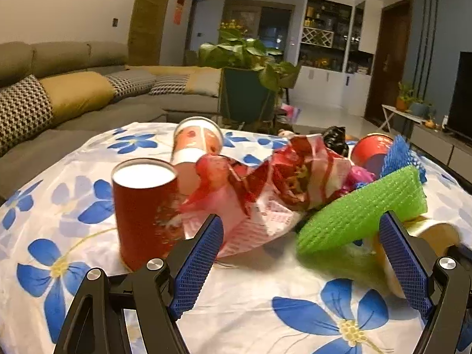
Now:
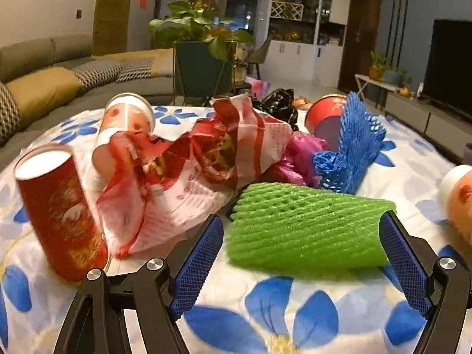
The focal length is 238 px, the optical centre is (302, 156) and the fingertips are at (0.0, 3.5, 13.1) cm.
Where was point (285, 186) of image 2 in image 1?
[345, 209]
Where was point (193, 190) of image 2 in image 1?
[274, 209]
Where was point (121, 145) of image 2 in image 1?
[215, 166]
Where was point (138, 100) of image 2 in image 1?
[210, 124]
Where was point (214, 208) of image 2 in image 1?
[293, 224]
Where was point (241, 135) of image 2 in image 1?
[314, 167]
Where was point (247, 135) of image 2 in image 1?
[319, 167]
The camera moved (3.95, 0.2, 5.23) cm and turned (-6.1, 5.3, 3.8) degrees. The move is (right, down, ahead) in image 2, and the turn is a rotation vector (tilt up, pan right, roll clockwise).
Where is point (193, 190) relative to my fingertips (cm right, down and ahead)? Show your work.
Match in image 1: (274, 209)
Lens distortion: too large to triangulate
Depth by eye ≈ 16.6 cm
Right of the camera ≈ -8.2 cm
Down from the camera ≈ 2.6 cm
Offset = (right, down, depth) - fingertips = (-8.2, 2.6, 16.6) - (0.0, 3.5, 13.1) = (-8.2, -0.9, 3.5) cm
Is that point where the fingertips would close? no
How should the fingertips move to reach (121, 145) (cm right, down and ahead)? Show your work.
Match in image 1: (215, 166)
Lens distortion: too large to triangulate
Depth by eye ≈ 13.6 cm
Right of the camera ≈ -13.2 cm
Down from the camera ≈ -0.8 cm
Offset = (right, down, depth) - fingertips = (-13.2, -0.8, 13.6) - (0.0, 3.5, 13.1) = (-13.2, -4.3, 0.5) cm
Is that point where the fingertips would close? no
